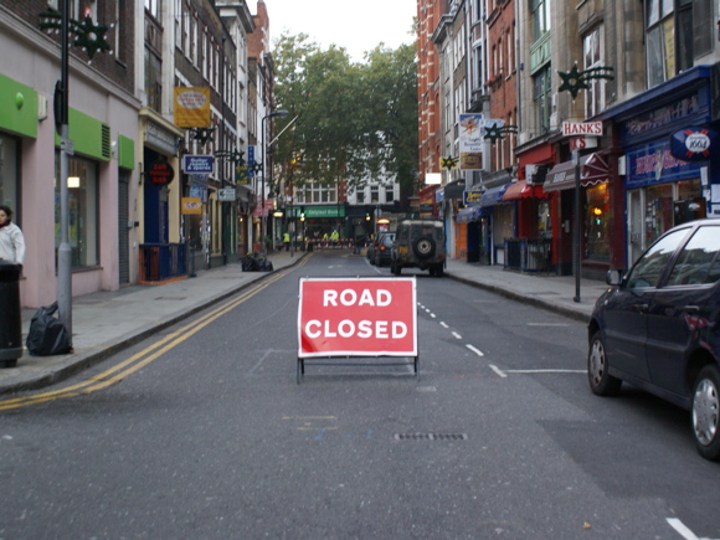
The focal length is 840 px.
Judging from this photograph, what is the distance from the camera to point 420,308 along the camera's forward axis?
17573 mm

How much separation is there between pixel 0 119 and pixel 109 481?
1142 cm

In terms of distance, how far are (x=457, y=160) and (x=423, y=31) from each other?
22523mm

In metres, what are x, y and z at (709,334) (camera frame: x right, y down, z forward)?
(2.30, 0.42, 5.52)

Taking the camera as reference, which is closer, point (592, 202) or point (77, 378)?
point (77, 378)

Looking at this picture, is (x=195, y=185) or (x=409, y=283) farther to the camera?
(x=195, y=185)

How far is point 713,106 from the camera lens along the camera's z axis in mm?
16526

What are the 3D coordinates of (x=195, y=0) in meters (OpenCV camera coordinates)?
(-6.97, -11.42, 35.41)

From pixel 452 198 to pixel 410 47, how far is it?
2392 cm

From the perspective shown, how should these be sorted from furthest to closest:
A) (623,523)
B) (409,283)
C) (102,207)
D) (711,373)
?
(102,207), (409,283), (711,373), (623,523)

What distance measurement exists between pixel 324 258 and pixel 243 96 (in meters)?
11.7

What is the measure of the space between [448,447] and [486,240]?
35.3 metres

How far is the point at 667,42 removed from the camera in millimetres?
19199

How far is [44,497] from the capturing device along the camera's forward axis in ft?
15.8

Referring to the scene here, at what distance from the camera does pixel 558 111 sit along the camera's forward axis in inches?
1051

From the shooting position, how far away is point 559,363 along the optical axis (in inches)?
397

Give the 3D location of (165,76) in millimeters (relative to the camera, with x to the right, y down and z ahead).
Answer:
(-6885, -6863, 29601)

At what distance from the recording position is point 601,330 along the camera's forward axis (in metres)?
7.81

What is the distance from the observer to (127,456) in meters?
5.74

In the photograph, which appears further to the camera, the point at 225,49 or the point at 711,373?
the point at 225,49

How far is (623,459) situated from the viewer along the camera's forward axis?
5.61 metres

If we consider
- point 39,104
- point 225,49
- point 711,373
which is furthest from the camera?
point 225,49

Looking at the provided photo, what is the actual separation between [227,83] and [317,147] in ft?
64.7
